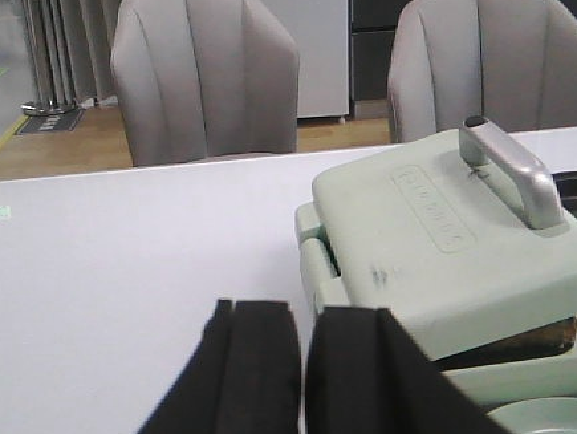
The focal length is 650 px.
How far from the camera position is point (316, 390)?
0.310 feet

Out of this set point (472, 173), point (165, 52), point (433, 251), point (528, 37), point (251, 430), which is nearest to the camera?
point (251, 430)

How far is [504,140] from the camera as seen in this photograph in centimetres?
48.3

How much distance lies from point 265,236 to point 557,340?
367mm

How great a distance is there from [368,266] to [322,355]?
0.359m

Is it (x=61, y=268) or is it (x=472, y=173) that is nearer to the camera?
(x=472, y=173)

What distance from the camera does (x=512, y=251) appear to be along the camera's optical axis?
0.423 m

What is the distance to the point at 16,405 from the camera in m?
0.502

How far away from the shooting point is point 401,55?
53.31 inches

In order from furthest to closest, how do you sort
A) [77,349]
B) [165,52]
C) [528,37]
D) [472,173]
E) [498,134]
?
[165,52], [528,37], [77,349], [472,173], [498,134]

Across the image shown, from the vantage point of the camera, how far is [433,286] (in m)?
0.419

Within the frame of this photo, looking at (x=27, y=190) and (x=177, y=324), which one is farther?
(x=27, y=190)

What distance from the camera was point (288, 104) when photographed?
1.728 meters

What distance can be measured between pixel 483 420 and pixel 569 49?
1.440 metres

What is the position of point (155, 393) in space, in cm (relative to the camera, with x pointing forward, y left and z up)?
(50.4, 10.0, -13.4)

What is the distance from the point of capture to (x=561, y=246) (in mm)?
412

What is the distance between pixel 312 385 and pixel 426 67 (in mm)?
1365

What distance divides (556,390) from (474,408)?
1.287 ft

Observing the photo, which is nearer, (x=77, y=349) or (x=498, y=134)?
(x=498, y=134)

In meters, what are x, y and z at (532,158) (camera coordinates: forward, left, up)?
(0.446, -0.169, 0.040)

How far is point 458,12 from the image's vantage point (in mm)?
1407

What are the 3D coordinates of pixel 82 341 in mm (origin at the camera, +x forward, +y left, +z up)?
(569, 175, -106)
